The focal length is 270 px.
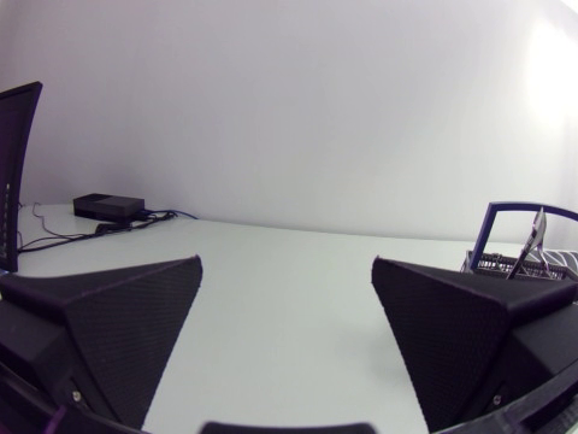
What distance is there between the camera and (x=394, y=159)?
0.742 m

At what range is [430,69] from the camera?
65.5 centimetres

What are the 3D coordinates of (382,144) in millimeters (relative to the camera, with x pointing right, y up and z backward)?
(269, 206, -733)

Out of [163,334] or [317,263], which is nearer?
[163,334]

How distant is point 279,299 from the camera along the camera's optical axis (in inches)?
17.35

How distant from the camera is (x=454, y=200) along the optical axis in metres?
0.758

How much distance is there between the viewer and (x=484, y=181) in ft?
2.402

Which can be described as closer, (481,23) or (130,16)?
(481,23)

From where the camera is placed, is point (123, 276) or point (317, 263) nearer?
point (123, 276)

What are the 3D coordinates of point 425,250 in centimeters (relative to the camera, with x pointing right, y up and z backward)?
(37.9, -9.7, -68.9)

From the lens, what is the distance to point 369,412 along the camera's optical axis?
0.221m

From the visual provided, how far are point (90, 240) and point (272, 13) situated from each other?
80.8 centimetres

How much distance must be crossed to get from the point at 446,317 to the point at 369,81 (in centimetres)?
76.9

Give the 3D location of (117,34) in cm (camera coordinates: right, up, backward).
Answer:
(-62.6, 64.5, -67.5)

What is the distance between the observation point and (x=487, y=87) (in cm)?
64.7

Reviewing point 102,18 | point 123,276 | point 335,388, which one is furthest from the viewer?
point 102,18

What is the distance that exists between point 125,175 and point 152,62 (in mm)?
396

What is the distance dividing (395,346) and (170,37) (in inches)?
38.70

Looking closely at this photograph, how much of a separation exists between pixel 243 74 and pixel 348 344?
2.370 feet

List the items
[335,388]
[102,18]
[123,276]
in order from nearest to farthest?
[123,276]
[335,388]
[102,18]

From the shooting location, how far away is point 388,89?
27.07 inches

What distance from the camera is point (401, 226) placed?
0.793 meters

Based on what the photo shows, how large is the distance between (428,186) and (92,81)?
4.047 feet
